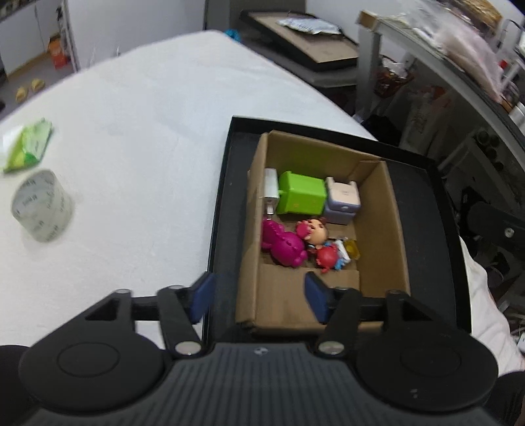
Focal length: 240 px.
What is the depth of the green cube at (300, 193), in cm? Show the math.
Real span: about 5.8 cm
Opposite edges: (279, 192), (326, 195)
Span in pixels = sqrt((326 - 279)^2 + (195 - 192)^2) = 47 px
Depth = focal length * real span / span in pixels = 240 * 5.8 / 47 = 29.6 cm
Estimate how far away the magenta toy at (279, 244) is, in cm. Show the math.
Real span: about 3.4 cm
Opposite edges: (271, 255), (290, 231)
Span in pixels = sqrt((290 - 271)^2 + (255 - 231)^2) = 31 px
Depth = focal length * real span / span in pixels = 240 * 3.4 / 31 = 26.3 cm
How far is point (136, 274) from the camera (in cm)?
25.6
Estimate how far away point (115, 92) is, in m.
0.409
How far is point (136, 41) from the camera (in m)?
1.104
